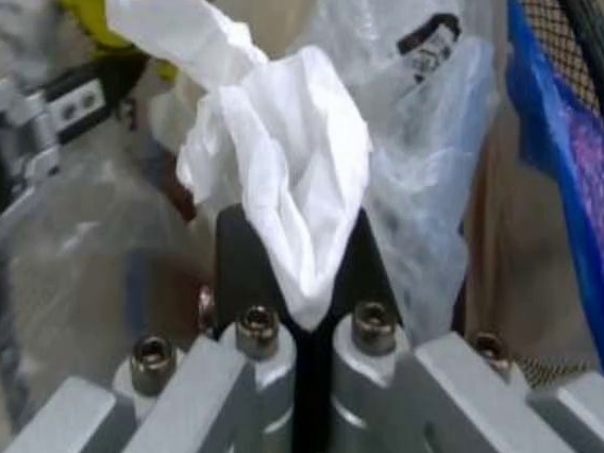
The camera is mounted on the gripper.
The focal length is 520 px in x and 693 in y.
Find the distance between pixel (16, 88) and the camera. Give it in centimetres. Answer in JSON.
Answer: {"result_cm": 20.4}
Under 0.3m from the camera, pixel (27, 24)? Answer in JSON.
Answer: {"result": true}
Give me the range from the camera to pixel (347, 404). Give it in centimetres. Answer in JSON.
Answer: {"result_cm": 10.0}
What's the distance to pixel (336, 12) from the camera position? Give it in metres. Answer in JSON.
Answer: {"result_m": 0.206}
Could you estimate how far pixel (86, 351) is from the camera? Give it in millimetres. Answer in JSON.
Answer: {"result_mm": 249}
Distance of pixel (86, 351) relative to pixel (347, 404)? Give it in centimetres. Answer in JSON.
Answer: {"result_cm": 19.1}
